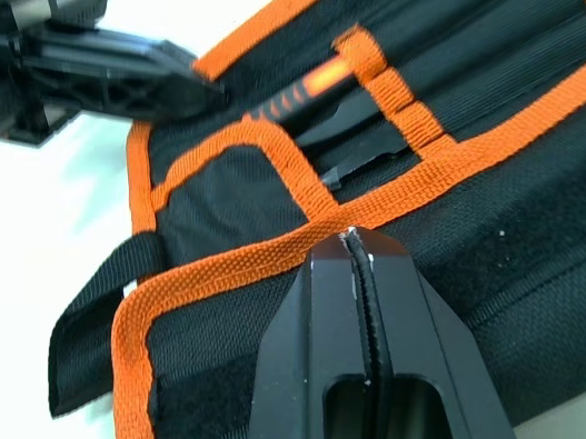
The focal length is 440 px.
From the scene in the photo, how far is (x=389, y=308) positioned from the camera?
6.7cm

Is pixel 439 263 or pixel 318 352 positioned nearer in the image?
pixel 318 352

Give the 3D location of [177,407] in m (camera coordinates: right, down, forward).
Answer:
(-0.027, 0.044, 0.103)

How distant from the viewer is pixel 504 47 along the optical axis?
12.3 cm

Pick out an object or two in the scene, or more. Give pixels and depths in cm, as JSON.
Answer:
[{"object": "black strap", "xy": [91, 323], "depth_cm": 12.5}]

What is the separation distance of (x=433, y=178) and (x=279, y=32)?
8.2cm

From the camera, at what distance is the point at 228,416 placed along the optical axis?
0.098 m

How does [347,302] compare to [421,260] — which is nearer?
[347,302]

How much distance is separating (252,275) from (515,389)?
0.064 m

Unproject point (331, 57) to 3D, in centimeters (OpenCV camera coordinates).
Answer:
(1.3, -5.6, 14.8)

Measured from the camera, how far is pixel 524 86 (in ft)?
0.377

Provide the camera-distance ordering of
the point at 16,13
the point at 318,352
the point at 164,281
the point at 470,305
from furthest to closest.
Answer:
1. the point at 16,13
2. the point at 164,281
3. the point at 470,305
4. the point at 318,352

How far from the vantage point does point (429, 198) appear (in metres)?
0.108

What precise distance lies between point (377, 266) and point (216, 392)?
0.172 ft

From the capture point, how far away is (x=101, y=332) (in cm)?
12.3

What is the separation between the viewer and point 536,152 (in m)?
0.102

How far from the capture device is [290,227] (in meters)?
0.122
